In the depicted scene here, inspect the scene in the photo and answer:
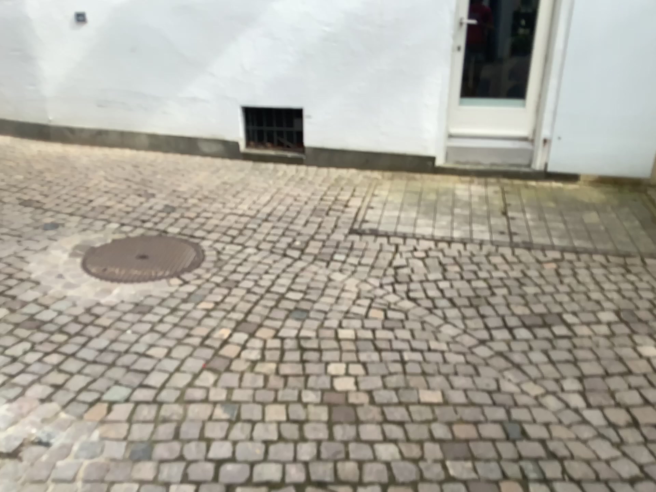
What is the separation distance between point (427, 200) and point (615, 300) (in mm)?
1648

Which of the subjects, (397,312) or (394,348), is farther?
(397,312)

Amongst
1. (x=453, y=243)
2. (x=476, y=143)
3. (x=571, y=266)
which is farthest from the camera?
(x=476, y=143)

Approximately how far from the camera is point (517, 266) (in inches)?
131

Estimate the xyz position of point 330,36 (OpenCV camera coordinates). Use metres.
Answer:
(0.07, -1.78, 4.57)

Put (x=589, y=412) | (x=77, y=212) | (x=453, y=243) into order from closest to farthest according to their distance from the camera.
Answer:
(x=589, y=412)
(x=453, y=243)
(x=77, y=212)

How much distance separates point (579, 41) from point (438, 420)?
3335 mm

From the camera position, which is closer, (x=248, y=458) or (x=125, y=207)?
(x=248, y=458)

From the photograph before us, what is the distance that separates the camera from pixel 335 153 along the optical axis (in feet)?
16.3

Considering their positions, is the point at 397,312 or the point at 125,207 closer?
the point at 397,312

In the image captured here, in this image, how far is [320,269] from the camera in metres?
3.32

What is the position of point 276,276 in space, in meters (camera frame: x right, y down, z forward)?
(-0.27, 0.18, 3.21)

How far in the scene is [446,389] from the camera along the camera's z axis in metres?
2.28

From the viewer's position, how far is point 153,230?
150 inches

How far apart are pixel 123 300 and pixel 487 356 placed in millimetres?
1875

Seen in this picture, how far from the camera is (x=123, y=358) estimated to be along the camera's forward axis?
93.7 inches

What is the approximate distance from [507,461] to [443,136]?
3.27 m

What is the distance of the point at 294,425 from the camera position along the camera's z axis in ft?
6.72

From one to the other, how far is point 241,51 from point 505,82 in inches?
91.5

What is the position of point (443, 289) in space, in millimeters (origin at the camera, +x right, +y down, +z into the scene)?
(689, 247, 3086)

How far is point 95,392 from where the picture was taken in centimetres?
217

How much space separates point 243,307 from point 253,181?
1996 millimetres

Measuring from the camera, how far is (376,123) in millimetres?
4773
